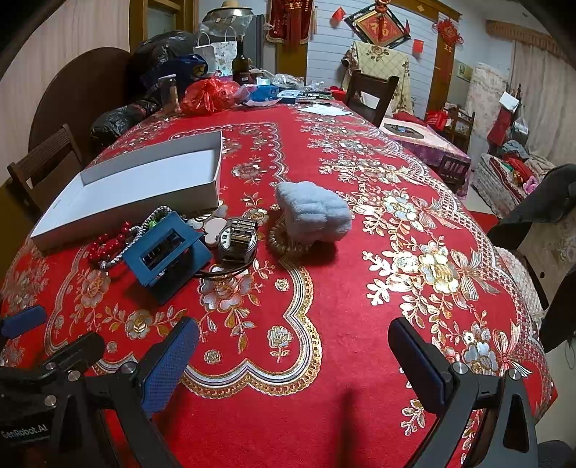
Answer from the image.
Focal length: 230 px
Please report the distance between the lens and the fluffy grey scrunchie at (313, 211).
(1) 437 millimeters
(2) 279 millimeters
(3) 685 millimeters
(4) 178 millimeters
4
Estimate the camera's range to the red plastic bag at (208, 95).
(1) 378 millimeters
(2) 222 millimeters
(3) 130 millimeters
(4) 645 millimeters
4
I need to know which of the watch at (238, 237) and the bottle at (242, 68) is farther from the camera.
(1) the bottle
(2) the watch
1
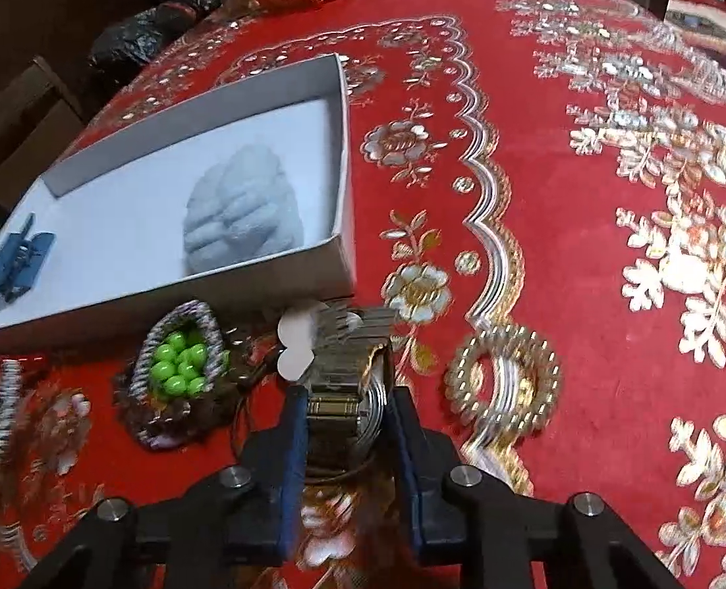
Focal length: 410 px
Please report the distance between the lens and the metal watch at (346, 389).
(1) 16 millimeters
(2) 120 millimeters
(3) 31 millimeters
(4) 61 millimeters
2
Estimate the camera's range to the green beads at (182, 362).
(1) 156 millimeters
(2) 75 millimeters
1
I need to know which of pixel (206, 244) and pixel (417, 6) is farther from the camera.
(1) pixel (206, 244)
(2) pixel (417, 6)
2
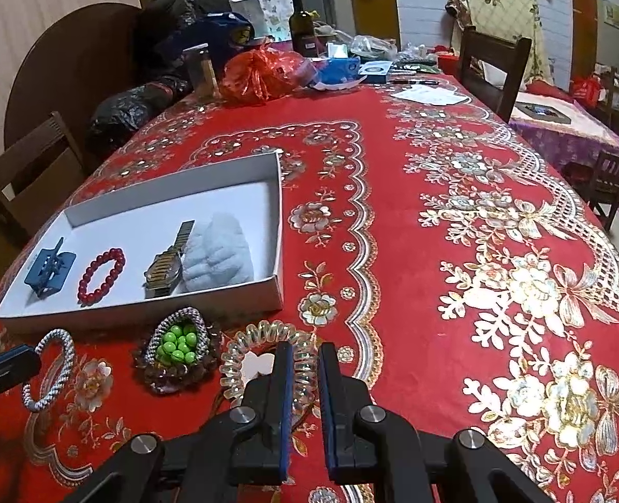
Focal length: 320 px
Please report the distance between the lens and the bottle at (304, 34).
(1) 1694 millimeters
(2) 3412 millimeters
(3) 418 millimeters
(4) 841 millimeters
4
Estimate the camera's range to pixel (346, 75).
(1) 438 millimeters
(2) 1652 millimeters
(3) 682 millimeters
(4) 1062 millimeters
3
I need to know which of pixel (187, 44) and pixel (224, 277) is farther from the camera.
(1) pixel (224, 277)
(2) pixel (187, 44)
2
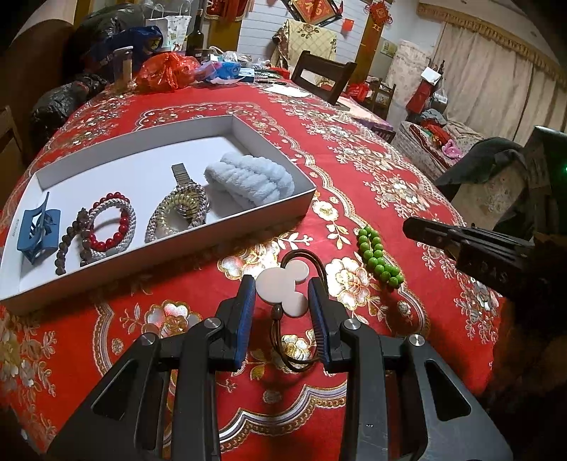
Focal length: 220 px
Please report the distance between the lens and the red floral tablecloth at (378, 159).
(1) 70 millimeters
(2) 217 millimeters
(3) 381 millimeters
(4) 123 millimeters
3
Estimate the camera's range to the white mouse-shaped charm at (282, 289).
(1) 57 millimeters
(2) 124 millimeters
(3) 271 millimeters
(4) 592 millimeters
2
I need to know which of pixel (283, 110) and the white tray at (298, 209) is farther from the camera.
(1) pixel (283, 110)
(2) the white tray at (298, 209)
1
